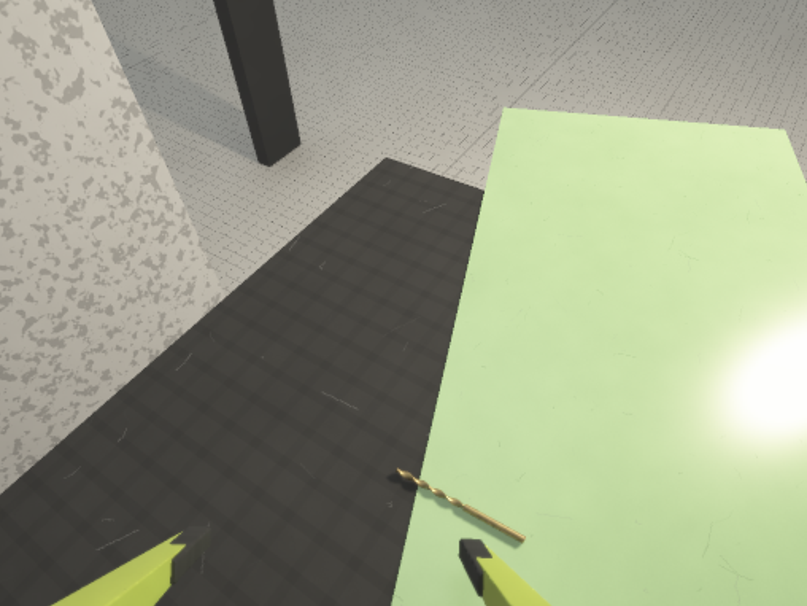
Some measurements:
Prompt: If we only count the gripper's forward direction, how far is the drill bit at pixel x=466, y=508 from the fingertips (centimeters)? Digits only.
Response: 3.0

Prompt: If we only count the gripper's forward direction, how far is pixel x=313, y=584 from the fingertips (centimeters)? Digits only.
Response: 2.1

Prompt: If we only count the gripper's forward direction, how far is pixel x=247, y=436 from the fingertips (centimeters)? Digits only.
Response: 6.0

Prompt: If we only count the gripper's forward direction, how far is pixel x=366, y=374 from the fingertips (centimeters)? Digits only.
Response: 7.6

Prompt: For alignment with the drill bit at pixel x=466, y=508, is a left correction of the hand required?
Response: no

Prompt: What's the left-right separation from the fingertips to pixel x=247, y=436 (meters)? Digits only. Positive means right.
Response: -0.046

